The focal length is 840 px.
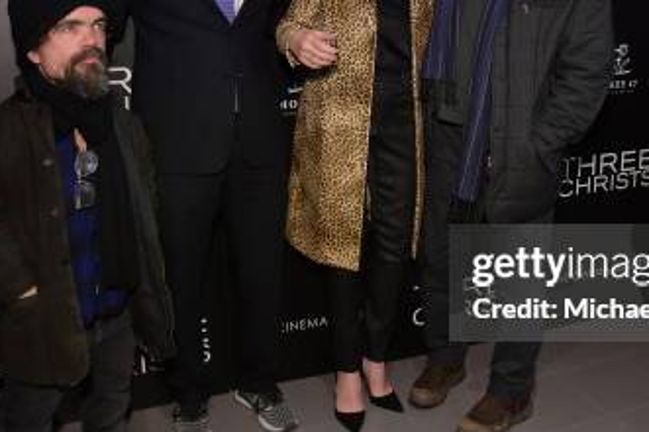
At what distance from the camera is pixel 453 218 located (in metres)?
2.77

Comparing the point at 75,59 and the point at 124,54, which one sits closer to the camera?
the point at 75,59

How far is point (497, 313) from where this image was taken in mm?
3384

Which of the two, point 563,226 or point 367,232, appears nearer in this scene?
point 367,232

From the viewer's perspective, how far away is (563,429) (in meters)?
3.08

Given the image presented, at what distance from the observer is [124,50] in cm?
295

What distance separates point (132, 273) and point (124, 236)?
0.12m

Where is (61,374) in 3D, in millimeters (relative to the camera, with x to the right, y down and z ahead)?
(-691, 412, 2265)

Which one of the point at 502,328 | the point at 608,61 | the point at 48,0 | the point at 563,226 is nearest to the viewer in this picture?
the point at 48,0

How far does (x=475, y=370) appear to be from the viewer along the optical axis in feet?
11.7

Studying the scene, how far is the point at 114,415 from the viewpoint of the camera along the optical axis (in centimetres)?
268

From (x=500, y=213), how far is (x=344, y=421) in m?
1.00

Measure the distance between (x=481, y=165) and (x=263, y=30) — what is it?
33.3 inches

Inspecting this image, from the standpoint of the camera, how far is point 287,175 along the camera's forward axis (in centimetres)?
297

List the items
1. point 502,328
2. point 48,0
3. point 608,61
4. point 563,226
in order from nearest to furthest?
point 48,0 < point 608,61 < point 502,328 < point 563,226

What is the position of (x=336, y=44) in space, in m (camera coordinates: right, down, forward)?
(0.04, -0.54, 2.62)

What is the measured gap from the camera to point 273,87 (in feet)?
9.18

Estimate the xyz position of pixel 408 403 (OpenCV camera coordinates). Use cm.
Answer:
(32, 71, 327)

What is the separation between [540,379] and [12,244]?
85.9 inches

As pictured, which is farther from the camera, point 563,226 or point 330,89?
point 563,226

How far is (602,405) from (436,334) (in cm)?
70

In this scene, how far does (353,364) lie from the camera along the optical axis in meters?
3.07

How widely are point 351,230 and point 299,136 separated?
1.21ft
